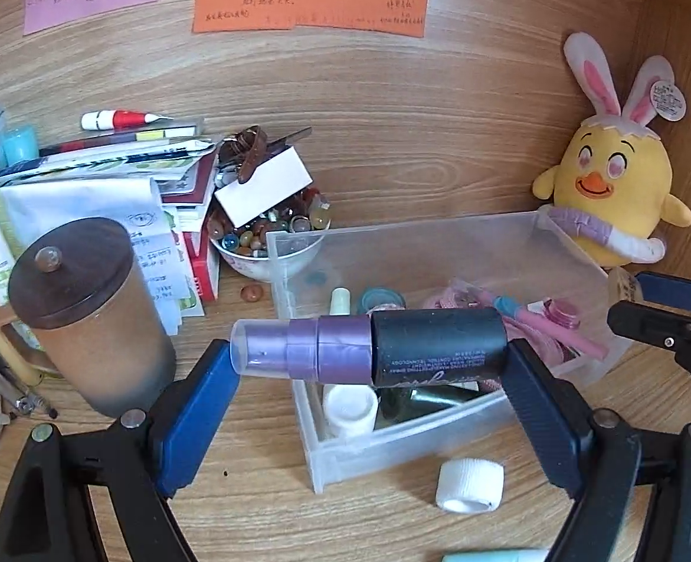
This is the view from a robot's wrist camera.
What is the depth value of the lidded brown mug seen at x=88, y=319? Answer in a sentence.
The lidded brown mug seen at x=88, y=319 sits about 0.153m away.
What is the depth value of the spot at x=290, y=1? Answer in a sentence.
The spot at x=290, y=1 sits about 0.234m away.
What is the depth value of the spot at x=373, y=429? Answer in a sentence.
The spot at x=373, y=429 sits about 0.186m away.
What is the depth value of the white tape roll seen at x=470, y=486? Answer in a sentence.
The white tape roll seen at x=470, y=486 sits about 0.166m away.
What is the depth value of the spot at x=224, y=208? Answer in a sentence.
The spot at x=224, y=208 sits about 0.268m away.
